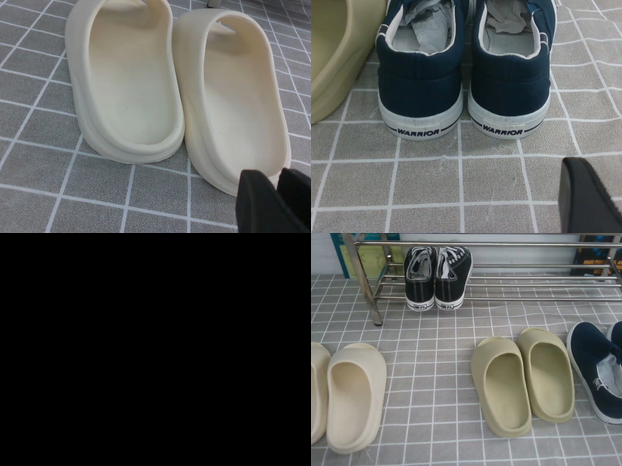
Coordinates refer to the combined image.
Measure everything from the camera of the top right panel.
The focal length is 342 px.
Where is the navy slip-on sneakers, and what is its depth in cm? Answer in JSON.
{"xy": [419, 85], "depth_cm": 23.8}
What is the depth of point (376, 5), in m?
0.371
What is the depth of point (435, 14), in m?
0.335
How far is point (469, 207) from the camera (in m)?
0.236
